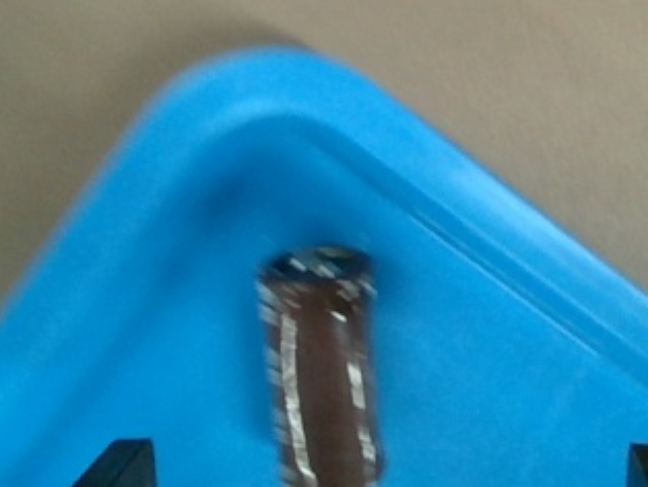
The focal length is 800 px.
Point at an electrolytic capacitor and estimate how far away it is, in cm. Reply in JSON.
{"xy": [318, 378], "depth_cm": 18.3}
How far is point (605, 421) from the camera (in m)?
0.24
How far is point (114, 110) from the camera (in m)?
0.20
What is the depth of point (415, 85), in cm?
21.2
